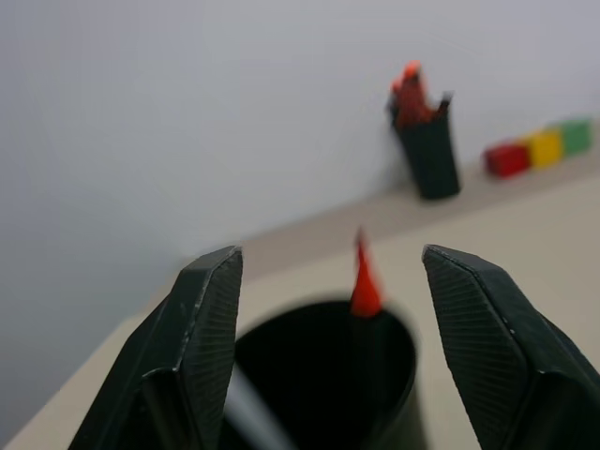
From the red marker at pixel 365,282 to the cup at pixel 247,418 it is 7.7 centimeters.
Point 402,91 lies at roughly 48.4 centimeters from the camera.
Taking the red marker at pixel 365,282 as the reference, point 575,151 is farther away by 35.5 centimeters.
Seen from the camera, the cup at pixel 247,418 lies at a depth of 15.3 centimeters.
